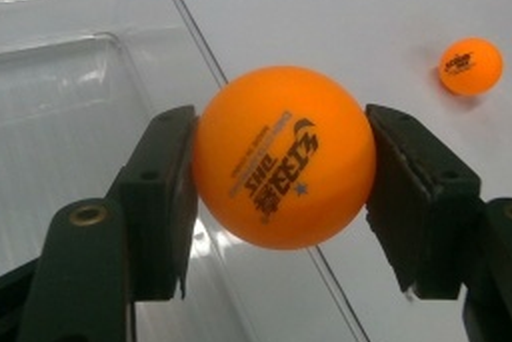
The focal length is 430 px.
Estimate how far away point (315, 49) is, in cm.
29.4
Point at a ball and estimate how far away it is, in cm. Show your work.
Pixel: (473, 59)
Edges: (470, 39), (470, 95)
Size in the image = 95 - 39 = 56 px
True size ≈ 3.8 cm
Depth = focal length * true size / size in the image = 430 * 3.8 / 56 = 29.2 cm
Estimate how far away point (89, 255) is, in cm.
6.1
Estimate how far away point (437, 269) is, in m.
0.07
